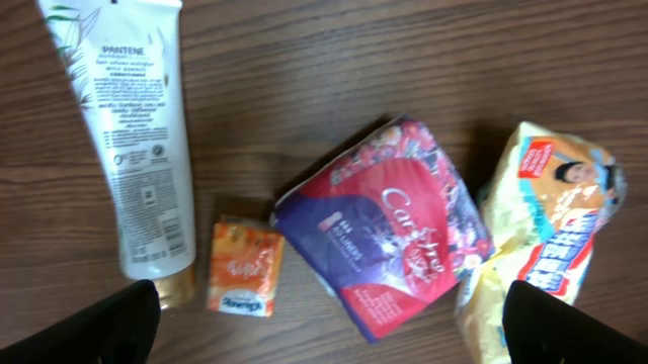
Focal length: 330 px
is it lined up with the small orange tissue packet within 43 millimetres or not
no
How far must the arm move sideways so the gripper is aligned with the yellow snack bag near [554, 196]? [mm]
161 right
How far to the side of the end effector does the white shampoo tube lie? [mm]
123 left
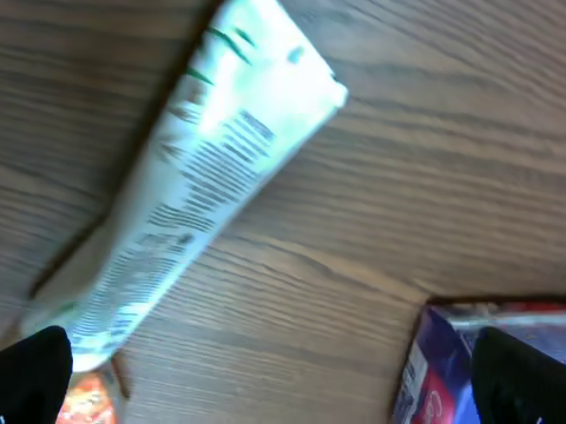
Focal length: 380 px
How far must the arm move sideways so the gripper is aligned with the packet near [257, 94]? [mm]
2 left
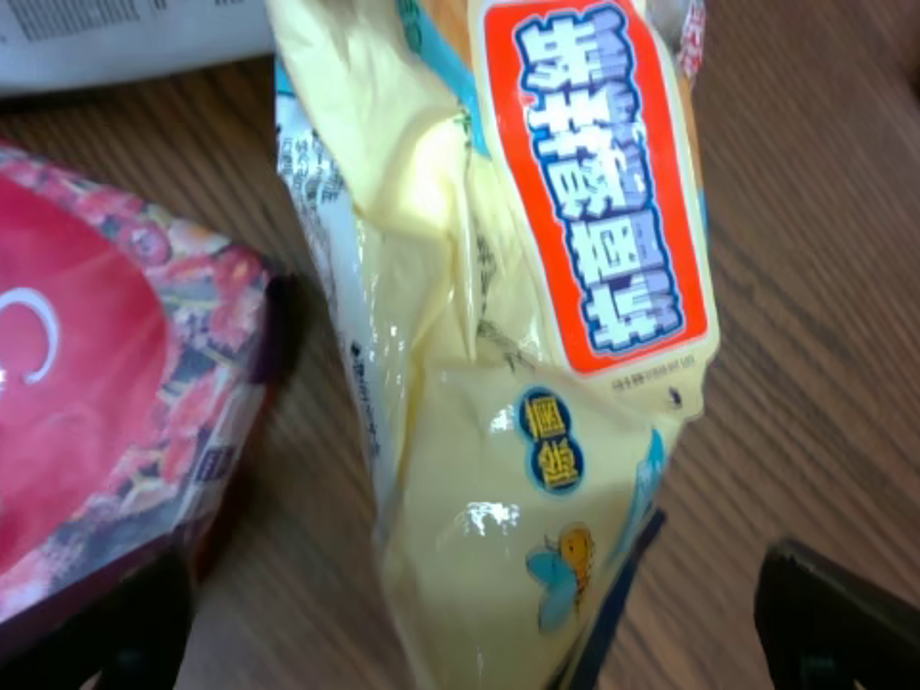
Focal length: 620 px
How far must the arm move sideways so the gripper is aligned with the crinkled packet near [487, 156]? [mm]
3 right
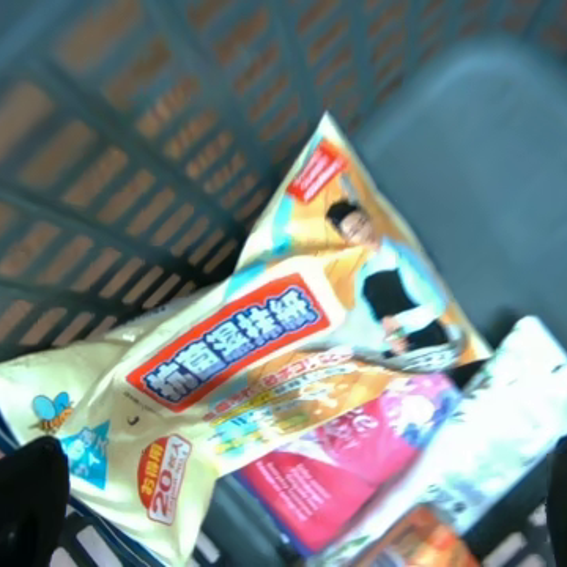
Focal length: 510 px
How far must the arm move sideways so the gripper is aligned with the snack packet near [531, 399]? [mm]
130 right
